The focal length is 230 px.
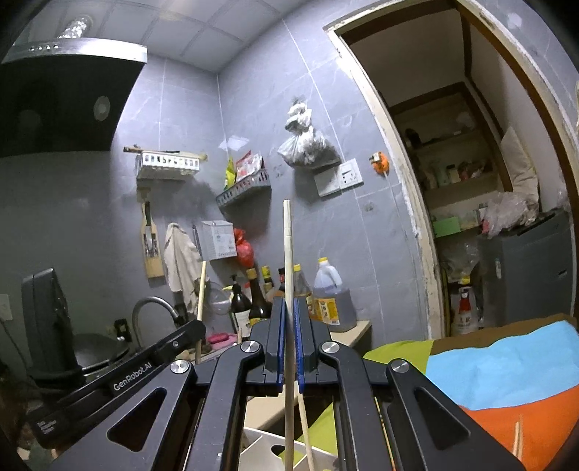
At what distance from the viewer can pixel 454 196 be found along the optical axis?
150.2 centimetres

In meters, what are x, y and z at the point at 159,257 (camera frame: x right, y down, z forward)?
(-0.471, 0.076, 0.725)

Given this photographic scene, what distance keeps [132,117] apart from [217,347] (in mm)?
1038

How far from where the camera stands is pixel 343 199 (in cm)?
75.5

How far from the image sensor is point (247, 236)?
3.458 ft

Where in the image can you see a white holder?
(266,450)

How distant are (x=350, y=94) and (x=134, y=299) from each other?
105.4 centimetres

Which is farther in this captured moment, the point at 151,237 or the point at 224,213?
the point at 224,213

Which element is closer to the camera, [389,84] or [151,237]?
[151,237]

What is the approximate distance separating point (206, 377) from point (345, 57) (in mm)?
1020

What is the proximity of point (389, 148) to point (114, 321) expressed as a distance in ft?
3.481

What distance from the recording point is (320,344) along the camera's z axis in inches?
3.14

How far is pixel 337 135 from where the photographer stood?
74.6cm

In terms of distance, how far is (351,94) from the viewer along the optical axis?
2.282 ft

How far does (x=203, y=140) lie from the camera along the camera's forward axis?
1.019 metres

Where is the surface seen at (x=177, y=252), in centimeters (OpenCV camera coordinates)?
(-41.3, 6.0, 75.8)

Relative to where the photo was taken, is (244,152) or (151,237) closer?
(151,237)

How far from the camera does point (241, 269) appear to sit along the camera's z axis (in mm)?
996
